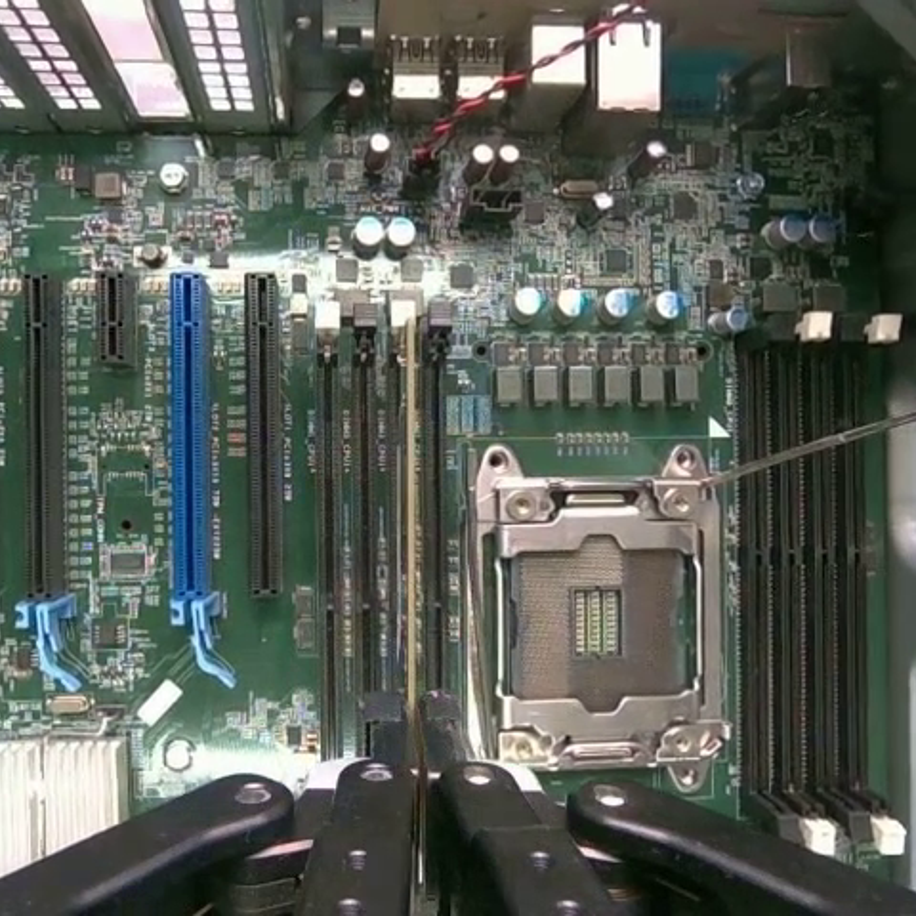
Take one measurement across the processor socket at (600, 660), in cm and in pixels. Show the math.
Physical size ≈ 8.4 cm
Opposite edges: (600, 479), (600, 768)
Size in pixels = 768 − 479 = 289 px
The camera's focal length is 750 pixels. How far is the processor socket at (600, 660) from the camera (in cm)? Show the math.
Depth = focal length × physical size ÷ size in pixels = 750 × 8.4 ÷ 289 = 21.8 cm
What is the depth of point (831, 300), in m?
0.221
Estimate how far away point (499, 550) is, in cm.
21.5
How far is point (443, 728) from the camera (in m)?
0.134
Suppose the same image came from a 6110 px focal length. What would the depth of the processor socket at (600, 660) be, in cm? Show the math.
Depth = focal length × physical size ÷ size in pixels = 6110 × 8.4 ÷ 289 = 177.6 cm
